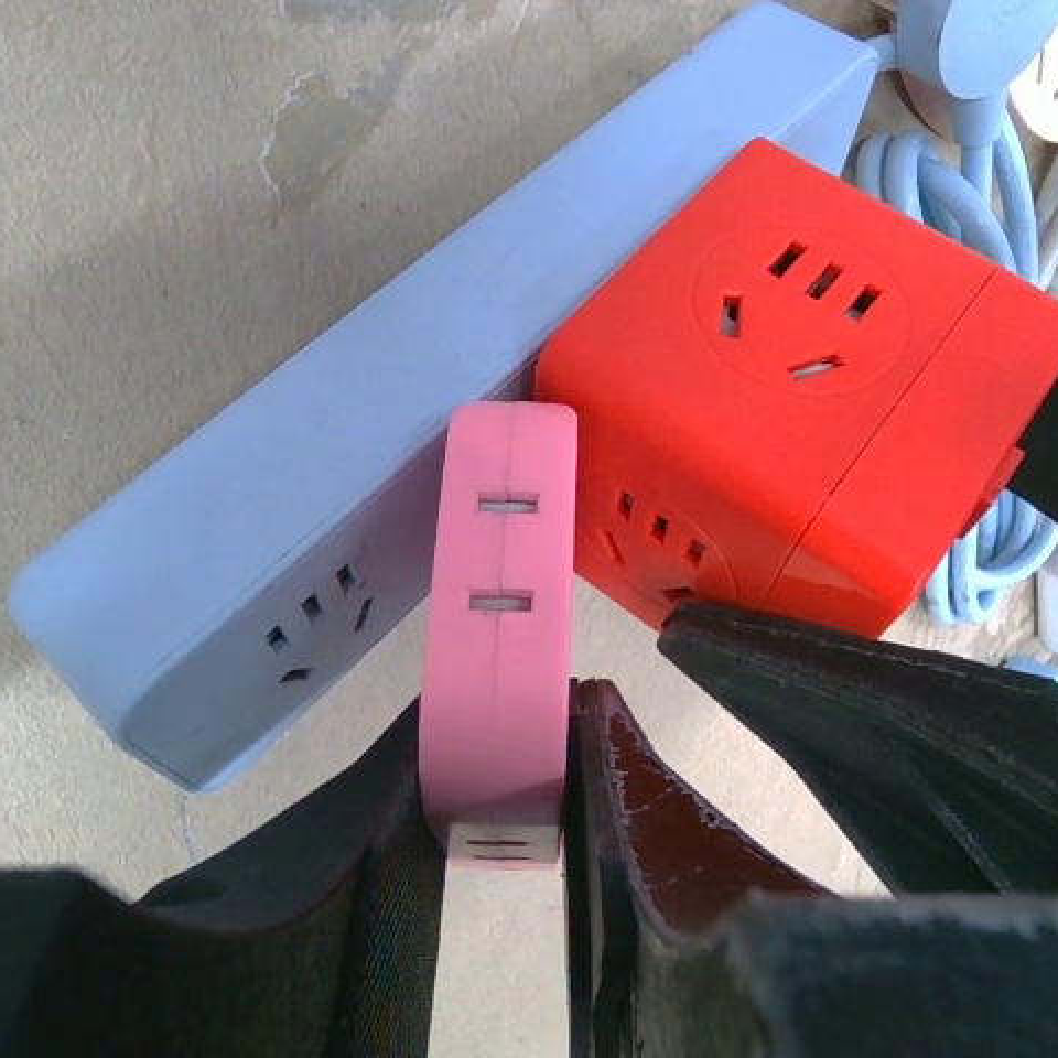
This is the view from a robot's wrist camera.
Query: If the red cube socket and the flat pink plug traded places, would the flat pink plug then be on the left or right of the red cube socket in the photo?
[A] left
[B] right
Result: [B]
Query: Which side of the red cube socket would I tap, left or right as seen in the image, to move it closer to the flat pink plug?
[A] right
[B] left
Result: [A]
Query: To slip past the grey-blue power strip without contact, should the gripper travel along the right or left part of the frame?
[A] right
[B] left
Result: [A]
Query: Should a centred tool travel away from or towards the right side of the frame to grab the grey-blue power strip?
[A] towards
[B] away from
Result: [B]
